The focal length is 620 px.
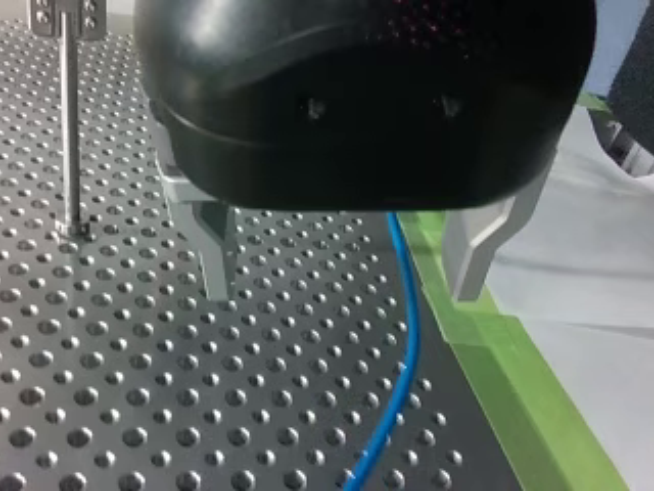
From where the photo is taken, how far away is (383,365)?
0.297 meters

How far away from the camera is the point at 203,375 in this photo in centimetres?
26.6

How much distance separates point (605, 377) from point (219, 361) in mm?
200

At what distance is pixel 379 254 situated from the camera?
37.6cm

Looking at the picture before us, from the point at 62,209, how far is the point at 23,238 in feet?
0.113

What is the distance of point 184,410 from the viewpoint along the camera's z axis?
9.77 inches

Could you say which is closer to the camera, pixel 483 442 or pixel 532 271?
pixel 483 442

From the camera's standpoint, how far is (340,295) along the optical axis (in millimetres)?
334

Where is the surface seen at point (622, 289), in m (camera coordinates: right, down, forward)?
(0.192, 0.029, 0.417)

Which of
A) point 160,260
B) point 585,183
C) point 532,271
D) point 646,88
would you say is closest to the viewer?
point 160,260

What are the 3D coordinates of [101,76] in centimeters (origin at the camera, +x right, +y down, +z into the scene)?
(-18.4, -13.7, 50.3)

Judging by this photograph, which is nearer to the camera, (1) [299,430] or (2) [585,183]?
(1) [299,430]

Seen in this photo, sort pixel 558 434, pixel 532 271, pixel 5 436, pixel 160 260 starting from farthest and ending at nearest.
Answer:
pixel 532 271 > pixel 160 260 > pixel 558 434 > pixel 5 436

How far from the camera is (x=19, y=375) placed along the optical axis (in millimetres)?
245

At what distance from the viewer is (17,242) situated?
310 mm

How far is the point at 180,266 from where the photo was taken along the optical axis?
1.060ft

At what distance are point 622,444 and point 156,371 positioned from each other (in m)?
0.213

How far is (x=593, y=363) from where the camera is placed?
13.23 inches

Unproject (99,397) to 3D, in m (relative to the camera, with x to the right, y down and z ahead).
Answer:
(-0.091, 0.061, 0.244)

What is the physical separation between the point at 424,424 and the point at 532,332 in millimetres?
107

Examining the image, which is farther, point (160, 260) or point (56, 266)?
point (160, 260)

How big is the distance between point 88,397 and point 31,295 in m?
0.067

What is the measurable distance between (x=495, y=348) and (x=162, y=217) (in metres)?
0.198
